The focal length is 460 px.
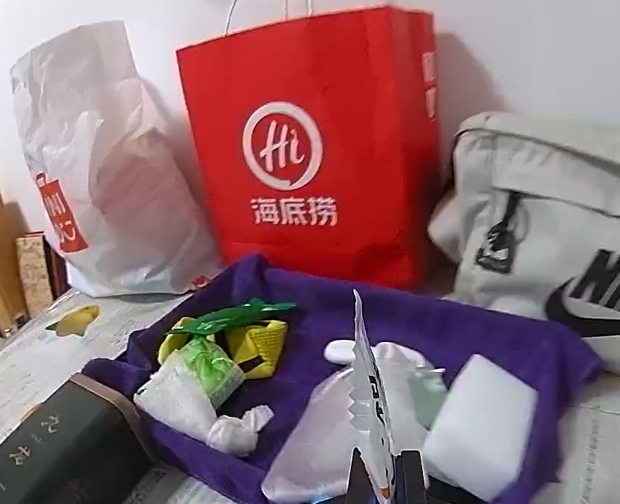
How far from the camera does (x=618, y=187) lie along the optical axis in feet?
0.92

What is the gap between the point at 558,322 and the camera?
0.30 meters

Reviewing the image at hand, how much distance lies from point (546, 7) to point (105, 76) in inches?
17.40

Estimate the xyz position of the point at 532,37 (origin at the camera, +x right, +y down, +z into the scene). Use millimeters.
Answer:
(204, -223, 384)

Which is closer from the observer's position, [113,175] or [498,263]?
[498,263]

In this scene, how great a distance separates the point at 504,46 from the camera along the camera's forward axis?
1.319 feet

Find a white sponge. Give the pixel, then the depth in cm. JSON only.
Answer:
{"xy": [481, 421], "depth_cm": 22.8}

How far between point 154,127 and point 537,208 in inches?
17.32

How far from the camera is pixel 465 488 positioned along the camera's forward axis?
0.696ft

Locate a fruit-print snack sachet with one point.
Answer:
(368, 390)

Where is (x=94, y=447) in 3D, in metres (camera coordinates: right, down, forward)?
(-0.142, 0.114, 0.251)

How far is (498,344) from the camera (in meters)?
0.33

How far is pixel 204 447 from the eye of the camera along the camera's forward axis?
25.9 centimetres

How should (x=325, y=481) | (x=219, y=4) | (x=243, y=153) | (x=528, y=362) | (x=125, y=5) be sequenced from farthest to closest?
(x=125, y=5) > (x=219, y=4) > (x=243, y=153) > (x=528, y=362) > (x=325, y=481)

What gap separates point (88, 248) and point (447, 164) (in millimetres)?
406

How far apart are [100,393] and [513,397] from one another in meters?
0.27

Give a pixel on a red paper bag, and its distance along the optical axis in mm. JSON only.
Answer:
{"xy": [309, 151], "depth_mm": 412}

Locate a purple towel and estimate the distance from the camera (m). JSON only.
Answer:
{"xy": [526, 346], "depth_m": 0.311}

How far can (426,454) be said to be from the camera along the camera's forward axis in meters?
0.22

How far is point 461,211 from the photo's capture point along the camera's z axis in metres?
0.38

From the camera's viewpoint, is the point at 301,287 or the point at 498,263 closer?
the point at 498,263

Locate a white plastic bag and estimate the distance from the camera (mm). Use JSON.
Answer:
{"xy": [106, 165], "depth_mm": 457}
